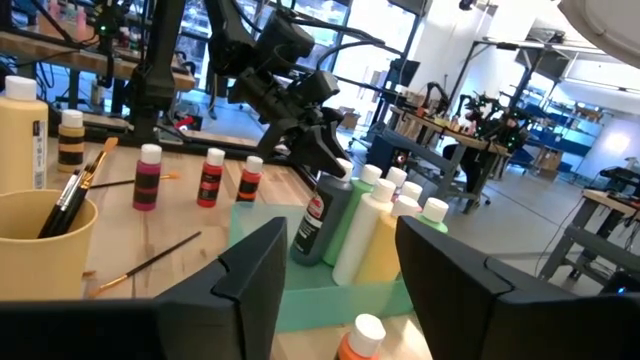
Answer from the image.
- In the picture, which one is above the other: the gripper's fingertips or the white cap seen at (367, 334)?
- The gripper's fingertips
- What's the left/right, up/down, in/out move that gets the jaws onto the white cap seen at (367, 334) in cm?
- Right: 2.9cm, down: 15.5cm, forward: 10.3cm
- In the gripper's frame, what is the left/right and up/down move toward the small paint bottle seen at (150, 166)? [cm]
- Left: 25.5cm, down: 9.6cm
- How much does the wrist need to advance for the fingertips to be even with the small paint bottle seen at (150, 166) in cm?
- 34.9cm
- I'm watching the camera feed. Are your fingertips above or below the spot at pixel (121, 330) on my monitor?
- Above
